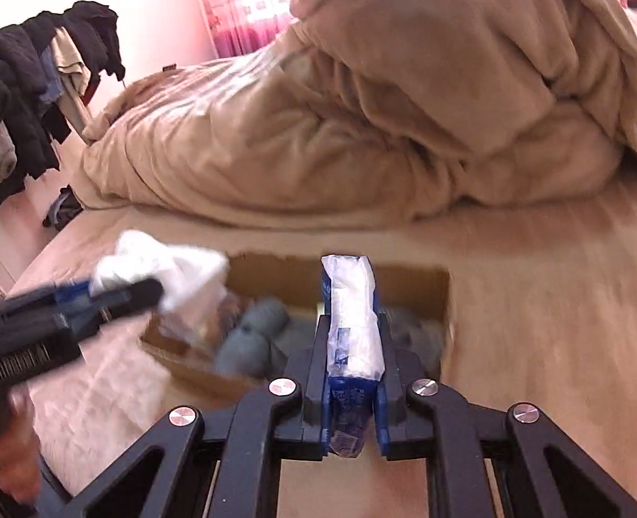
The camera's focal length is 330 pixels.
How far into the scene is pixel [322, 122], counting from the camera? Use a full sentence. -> Pixel [322, 122] lies at roughly 399 mm from the camera.
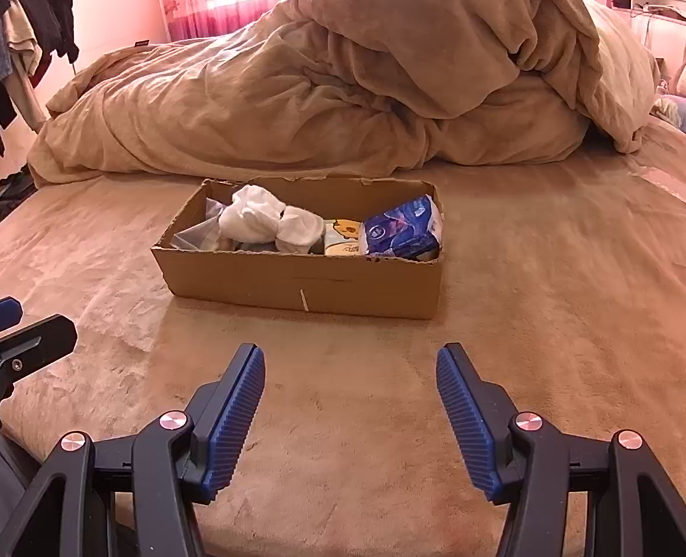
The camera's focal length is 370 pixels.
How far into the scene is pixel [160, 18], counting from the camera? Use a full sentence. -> Pixel [160, 18] lies at roughly 2183 mm from the camera.
